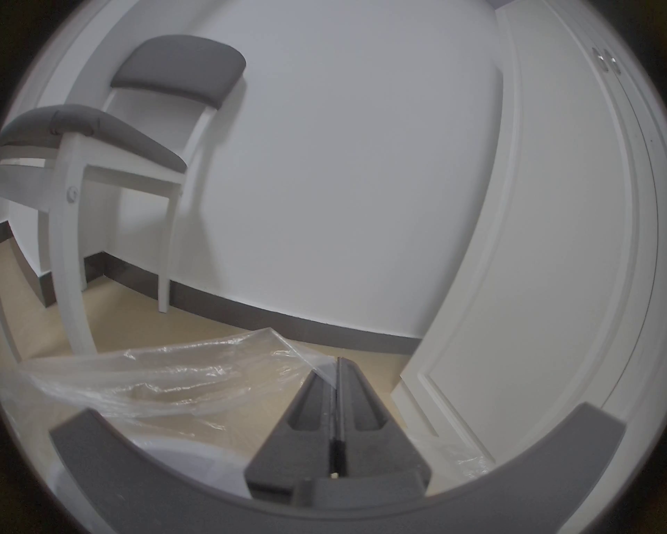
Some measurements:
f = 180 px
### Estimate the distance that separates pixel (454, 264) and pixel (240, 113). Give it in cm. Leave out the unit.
87.2

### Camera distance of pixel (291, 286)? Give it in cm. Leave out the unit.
52.8

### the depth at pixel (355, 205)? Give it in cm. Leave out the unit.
49.2

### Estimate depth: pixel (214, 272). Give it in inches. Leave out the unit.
18.4

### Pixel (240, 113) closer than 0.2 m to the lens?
No.

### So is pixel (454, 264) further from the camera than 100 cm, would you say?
No.

